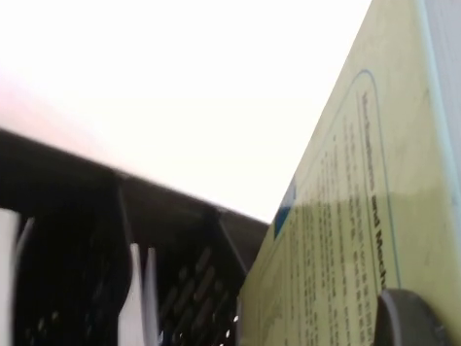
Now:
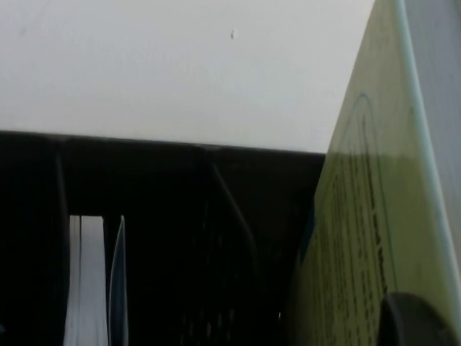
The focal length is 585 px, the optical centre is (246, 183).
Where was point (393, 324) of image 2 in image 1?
on the gripper
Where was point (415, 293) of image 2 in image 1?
on the gripper
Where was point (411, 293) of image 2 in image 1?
on the gripper
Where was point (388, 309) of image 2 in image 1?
on the gripper
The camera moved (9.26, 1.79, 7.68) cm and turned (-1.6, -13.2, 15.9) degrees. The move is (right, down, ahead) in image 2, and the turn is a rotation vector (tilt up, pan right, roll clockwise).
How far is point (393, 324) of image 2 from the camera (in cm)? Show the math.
Same point in image 1: it moves with the camera, so can't triangulate
Depth ~ 9.7 cm
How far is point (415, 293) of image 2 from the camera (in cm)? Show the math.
Same point in image 1: it moves with the camera, so can't triangulate
Depth ~ 11.1 cm
